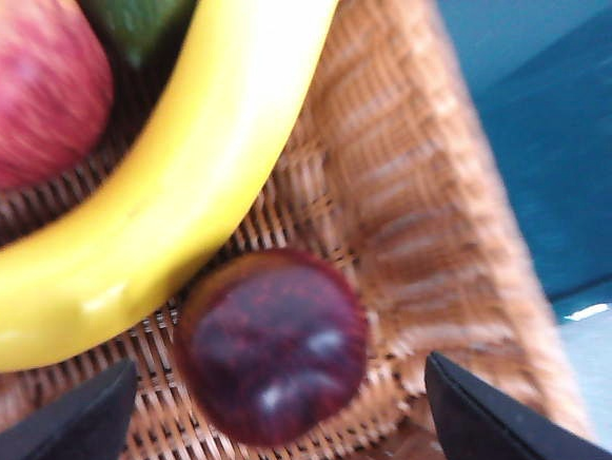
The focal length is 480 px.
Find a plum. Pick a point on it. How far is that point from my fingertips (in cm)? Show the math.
Where the fingertips would meet: pixel (286, 368), depth ≈ 12.3 cm
Plum: pixel (275, 346), depth ≈ 12.6 cm
Forward = object depth - fingertip depth = 12.6 - 12.3 = 0.3 cm
Right of the fingertips ≈ -0.3 cm
Down from the fingertips ≈ -0.5 cm
Straight-line distance = √(forward² + right² + down²) = √(0.3² + (-0.3)² + (-0.5)²) = 0.7 cm
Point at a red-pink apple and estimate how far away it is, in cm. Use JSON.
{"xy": [17, 95], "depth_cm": 12.5}
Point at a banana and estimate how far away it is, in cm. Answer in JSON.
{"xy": [164, 202], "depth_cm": 14.5}
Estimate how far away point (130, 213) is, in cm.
14.5
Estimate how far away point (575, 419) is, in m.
0.14
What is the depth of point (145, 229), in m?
0.14
